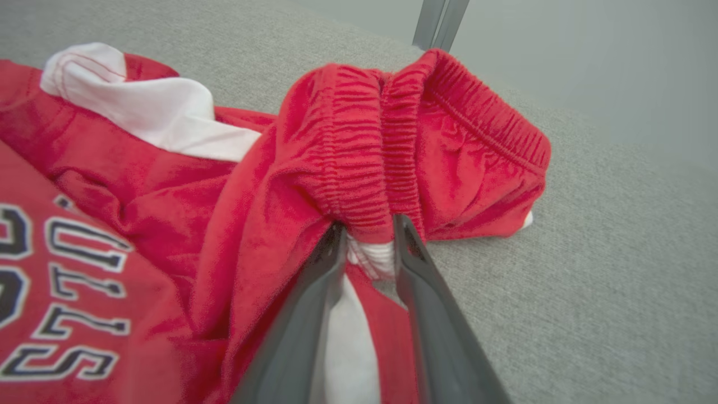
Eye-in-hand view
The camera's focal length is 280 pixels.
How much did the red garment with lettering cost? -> Can't tell from a photo.
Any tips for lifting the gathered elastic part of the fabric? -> Pinch it firmly, lift slowly, avoid snagging.
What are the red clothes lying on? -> They're lying on a grey, speckled surface.
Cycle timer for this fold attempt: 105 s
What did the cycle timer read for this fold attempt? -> The timer read 105 s.
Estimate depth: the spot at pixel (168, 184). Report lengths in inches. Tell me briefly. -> It's about 4.4 in away.
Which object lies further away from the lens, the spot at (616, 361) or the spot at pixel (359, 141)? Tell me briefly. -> That's the spot at (616, 361).
